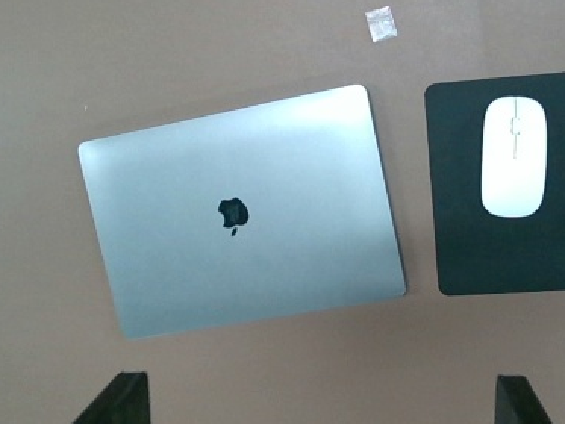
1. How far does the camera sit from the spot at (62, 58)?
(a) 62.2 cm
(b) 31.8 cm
(a)
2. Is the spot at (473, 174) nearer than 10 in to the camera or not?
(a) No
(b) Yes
(a)
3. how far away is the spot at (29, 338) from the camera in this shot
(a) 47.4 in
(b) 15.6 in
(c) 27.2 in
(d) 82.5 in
(c)
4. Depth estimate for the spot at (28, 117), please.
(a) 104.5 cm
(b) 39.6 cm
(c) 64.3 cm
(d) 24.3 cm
(c)
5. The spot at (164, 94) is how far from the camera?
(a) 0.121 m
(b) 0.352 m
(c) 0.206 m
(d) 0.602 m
(d)
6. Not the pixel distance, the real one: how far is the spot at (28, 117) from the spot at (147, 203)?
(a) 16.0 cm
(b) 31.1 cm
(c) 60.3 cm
(a)
